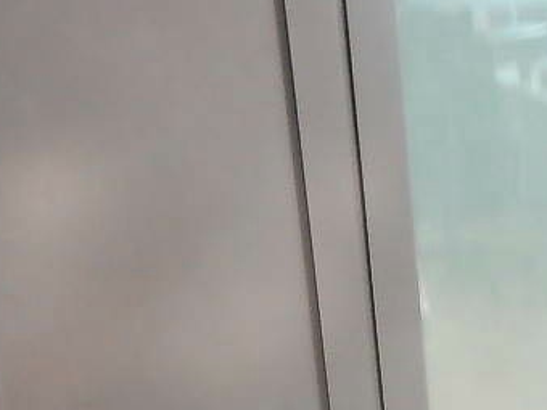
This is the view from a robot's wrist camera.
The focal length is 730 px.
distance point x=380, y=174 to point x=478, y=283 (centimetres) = 11
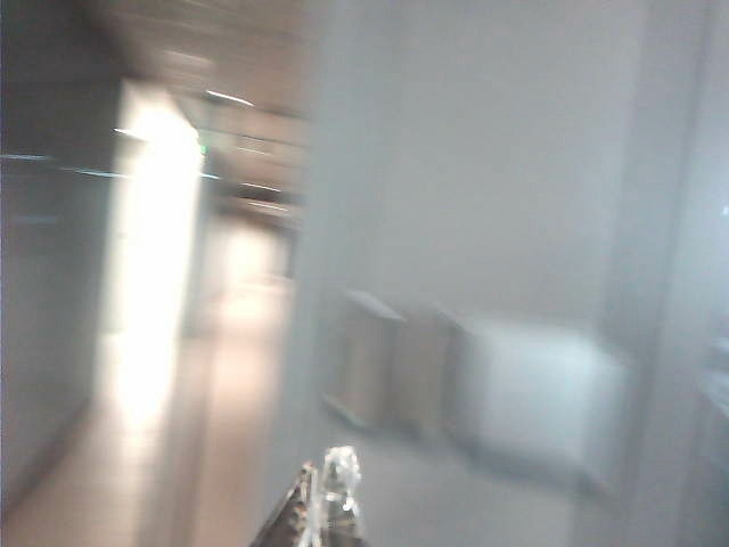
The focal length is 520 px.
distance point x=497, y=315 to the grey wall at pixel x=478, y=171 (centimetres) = 10
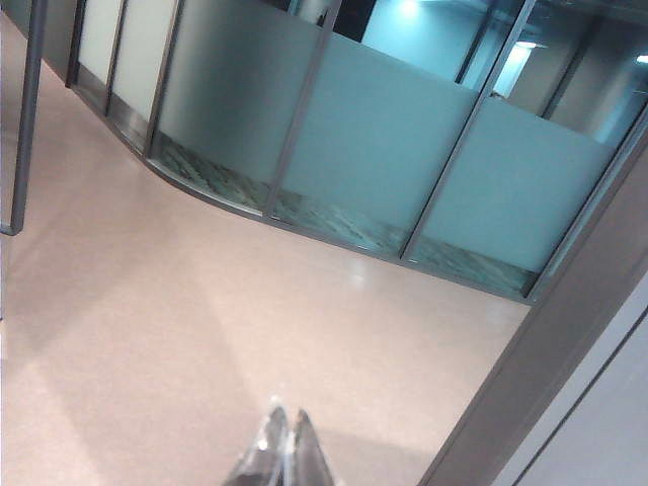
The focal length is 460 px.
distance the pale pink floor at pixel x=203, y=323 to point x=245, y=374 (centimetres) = 28
